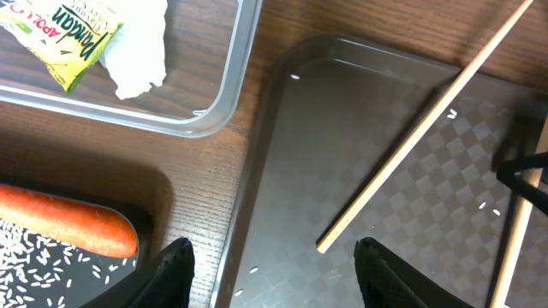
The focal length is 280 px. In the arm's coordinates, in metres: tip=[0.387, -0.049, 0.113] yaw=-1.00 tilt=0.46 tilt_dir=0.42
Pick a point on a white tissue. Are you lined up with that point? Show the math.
White tissue: at (132, 58)
Where the gripper would land: (262, 197)
Offset right in the image: about -0.089 m
Offset up in the image: about 0.096 m
Image right, in the arm's axes = (cos(yaw), sin(yaw)) = (cos(-1.00), sin(-1.00)) = (0.540, -0.841)
Image up, in the arm's axes = (-sin(yaw), cos(yaw)) = (0.841, 0.540)
Move = offset right * image right + offset up * image up = -0.089 * (0.540, -0.841) + 0.096 * (0.841, 0.540) = (0.033, 0.127) m
Goal = tip + move = (0.387, -0.049) + (0.033, 0.127) = (0.420, 0.078) m
Distance to move = sqrt(0.033^2 + 0.127^2) = 0.131 m
Lined up (within 0.02 m)? 0.131 >= 0.02, so no
